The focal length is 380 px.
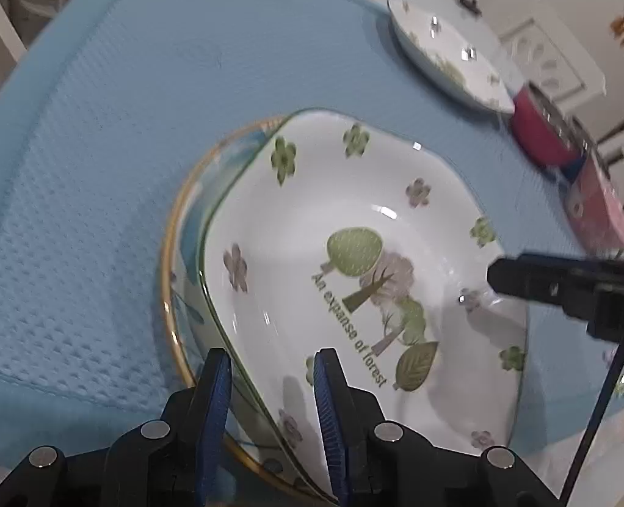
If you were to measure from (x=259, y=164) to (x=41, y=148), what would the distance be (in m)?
0.107

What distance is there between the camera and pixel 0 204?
120 mm

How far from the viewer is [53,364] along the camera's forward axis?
0.360 ft

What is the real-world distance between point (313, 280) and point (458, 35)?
0.444 metres

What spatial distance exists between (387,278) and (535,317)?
0.177 metres

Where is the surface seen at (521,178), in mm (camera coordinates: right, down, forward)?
(237, -84, 368)

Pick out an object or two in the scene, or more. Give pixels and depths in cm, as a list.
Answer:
- forest plate (370,247): 18.9 cm
- gold-rimmed plate (176,247): 13.0 cm

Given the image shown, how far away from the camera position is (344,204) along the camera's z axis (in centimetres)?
18.9

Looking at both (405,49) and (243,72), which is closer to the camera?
(243,72)

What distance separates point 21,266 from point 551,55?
1.055m

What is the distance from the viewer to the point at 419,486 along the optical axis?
0.059 meters

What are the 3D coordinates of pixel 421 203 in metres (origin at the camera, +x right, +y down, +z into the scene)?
(0.062, -0.028, 0.205)

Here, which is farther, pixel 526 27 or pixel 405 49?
pixel 526 27

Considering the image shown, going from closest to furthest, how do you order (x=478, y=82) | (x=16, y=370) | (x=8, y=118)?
(x=16, y=370), (x=8, y=118), (x=478, y=82)

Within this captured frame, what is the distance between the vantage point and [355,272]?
18.0cm

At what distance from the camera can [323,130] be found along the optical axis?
6.84 inches

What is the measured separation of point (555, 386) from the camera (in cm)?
25.5

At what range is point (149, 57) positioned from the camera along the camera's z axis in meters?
0.195
